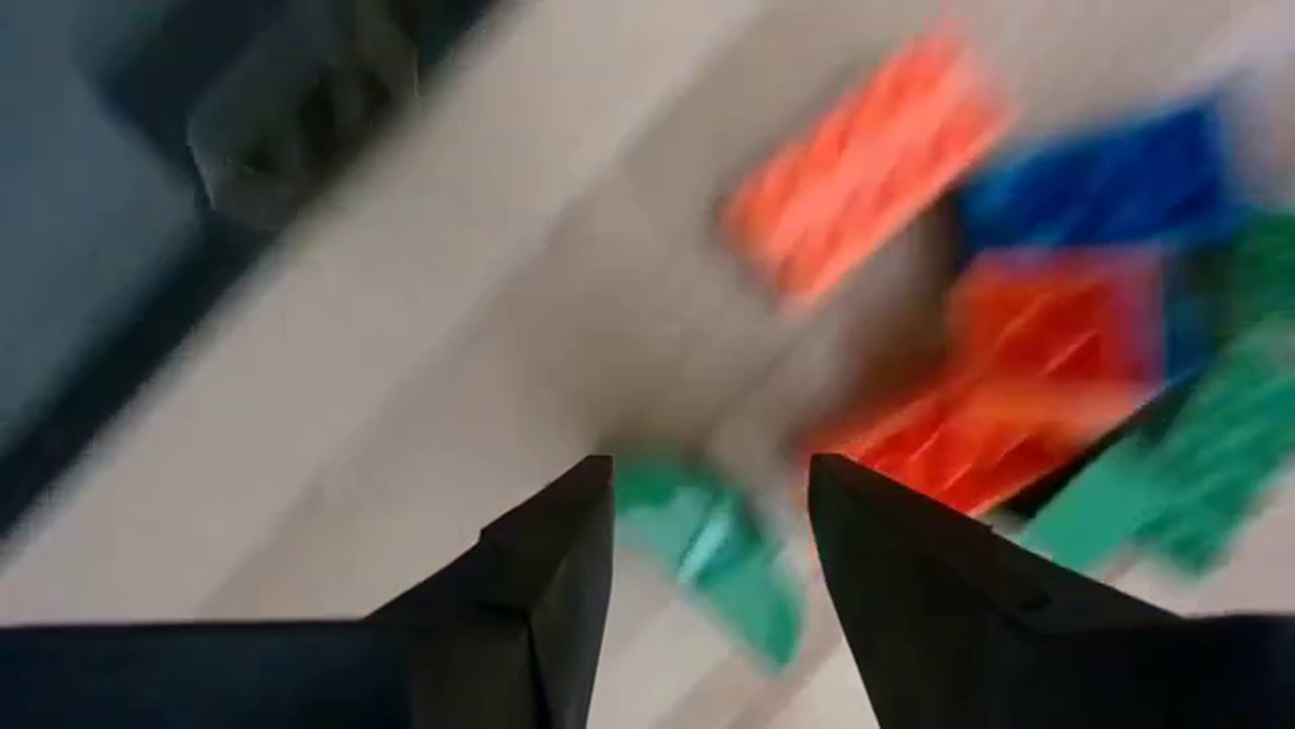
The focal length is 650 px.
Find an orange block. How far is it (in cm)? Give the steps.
Pixel: (842, 189)
Opposite edges: (826, 118), (912, 218)
Size in the image = sqrt((912 - 826)^2 + (218 - 118)^2) = 132 px
Actual size: about 3.2 cm
Distance from the camera = focal length * actual size / size in the image = 650 * 3.2 / 132 = 15.8 cm
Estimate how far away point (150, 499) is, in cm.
17.5
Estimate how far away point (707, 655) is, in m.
0.186
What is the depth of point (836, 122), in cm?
15.4
